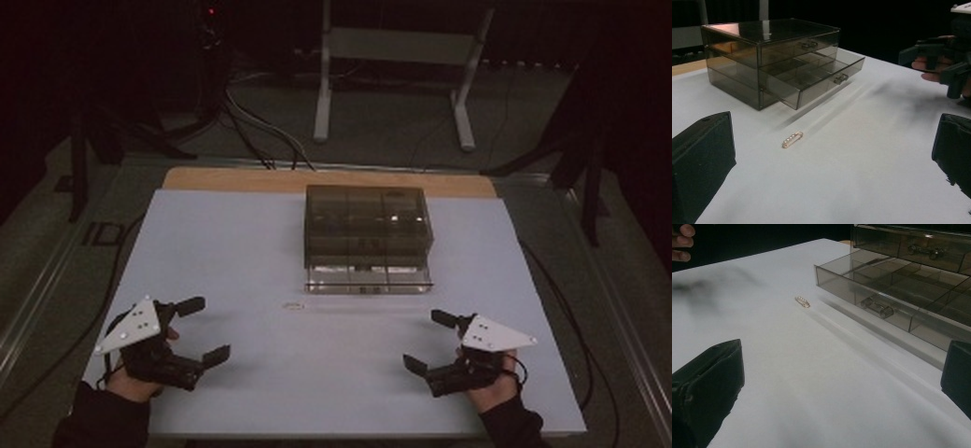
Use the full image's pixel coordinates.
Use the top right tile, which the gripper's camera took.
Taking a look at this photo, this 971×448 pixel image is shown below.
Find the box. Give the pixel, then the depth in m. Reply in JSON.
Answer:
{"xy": [770, 51], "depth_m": 0.288}

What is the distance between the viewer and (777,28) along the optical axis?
0.37 m

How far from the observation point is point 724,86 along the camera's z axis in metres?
0.34

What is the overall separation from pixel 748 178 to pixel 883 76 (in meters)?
0.43

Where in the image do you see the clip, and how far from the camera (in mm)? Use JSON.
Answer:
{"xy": [791, 139], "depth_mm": 270}

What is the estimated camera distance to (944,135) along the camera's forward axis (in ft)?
0.27

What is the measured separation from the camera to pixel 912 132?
1.083ft

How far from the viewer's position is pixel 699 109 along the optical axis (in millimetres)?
298

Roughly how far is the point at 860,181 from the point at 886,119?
15.1cm

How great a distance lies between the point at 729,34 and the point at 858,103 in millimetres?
246

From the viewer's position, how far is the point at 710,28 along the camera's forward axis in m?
0.31

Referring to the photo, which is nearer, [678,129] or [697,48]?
[678,129]

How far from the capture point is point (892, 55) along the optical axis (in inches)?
28.32

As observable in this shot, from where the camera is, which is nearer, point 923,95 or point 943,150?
point 943,150

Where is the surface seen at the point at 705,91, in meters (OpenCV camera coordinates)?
(-0.203, -0.035, 0.343)

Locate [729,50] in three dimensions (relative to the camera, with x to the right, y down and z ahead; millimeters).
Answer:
(-140, -93, 301)

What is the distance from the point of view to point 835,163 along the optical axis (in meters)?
0.25

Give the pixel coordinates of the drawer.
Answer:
[822,78]

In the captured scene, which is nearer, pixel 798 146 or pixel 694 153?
pixel 694 153

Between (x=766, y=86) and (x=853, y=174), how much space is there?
174mm
